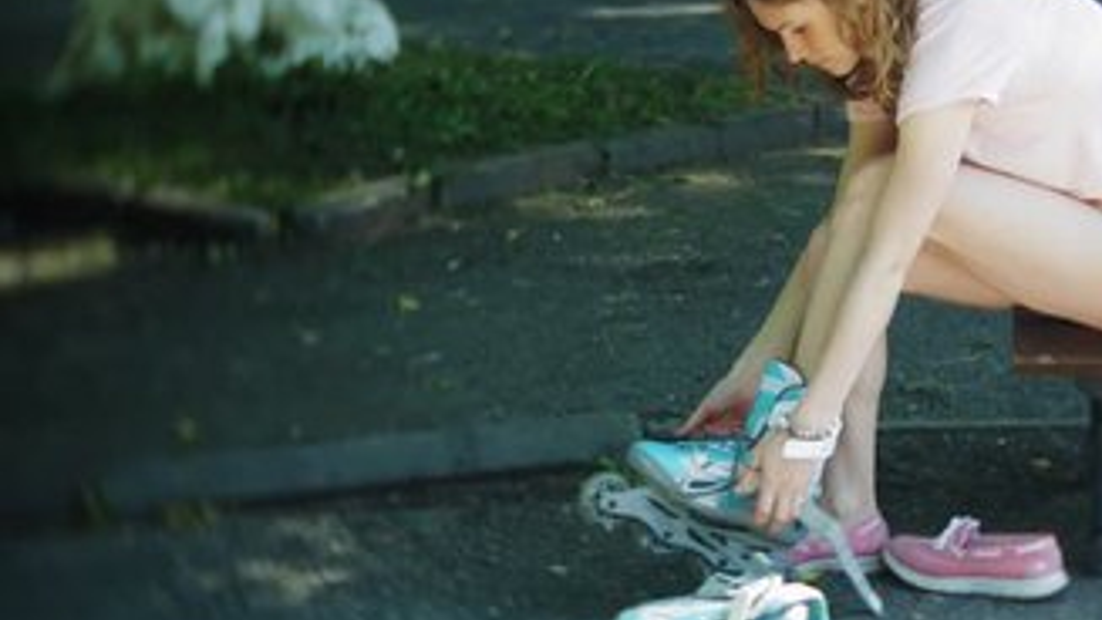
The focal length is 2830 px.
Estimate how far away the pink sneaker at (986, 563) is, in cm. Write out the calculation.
Opposite edges: (882, 549), (1065, 564)
Real size parallel to the image plane ≈ 30.9 cm
Size in the image = sqrt((1065 - 882)^2 + (564 - 549)^2) = 184 px
Depth = focal length * real size / size in the image = 2830 * 30.9 / 184 = 475.3 cm
